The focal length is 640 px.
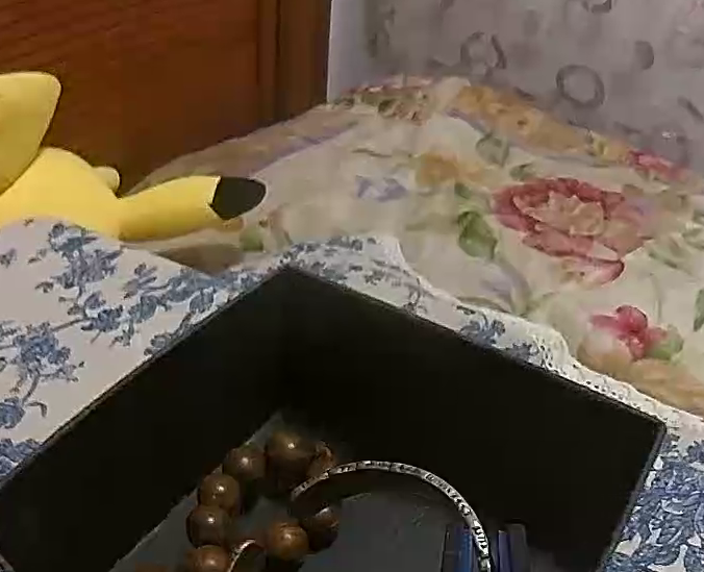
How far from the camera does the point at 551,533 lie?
0.555 ft

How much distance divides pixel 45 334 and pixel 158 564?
14.7 cm

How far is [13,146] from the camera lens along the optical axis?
0.553m

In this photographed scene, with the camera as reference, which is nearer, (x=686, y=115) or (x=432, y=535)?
(x=432, y=535)

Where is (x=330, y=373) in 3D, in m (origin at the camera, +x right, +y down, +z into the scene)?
(-0.007, 0.028, 0.206)

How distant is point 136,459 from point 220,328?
4.5cm

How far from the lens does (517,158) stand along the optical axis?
45.28 inches

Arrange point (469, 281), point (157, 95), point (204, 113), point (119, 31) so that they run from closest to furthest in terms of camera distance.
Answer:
point (469, 281), point (119, 31), point (157, 95), point (204, 113)

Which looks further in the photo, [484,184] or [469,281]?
[484,184]

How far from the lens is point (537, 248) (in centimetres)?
87.7

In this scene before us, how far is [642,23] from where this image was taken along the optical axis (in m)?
1.637

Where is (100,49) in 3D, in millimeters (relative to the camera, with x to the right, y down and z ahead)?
(-404, -374, 906)

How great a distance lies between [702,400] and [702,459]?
12.8 centimetres

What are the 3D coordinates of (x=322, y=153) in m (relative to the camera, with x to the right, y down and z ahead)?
(-0.053, -0.217, 1.041)

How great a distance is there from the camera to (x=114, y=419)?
6.43 inches

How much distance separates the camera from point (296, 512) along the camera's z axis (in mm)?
179

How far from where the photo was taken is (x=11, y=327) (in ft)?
0.935

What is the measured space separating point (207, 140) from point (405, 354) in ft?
3.558

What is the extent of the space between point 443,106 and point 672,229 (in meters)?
0.512

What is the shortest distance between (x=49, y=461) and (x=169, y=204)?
0.522 metres

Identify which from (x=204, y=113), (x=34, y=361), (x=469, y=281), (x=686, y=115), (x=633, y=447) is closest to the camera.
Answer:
(x=633, y=447)

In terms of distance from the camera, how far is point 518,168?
1.119m

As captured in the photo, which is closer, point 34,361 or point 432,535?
point 432,535
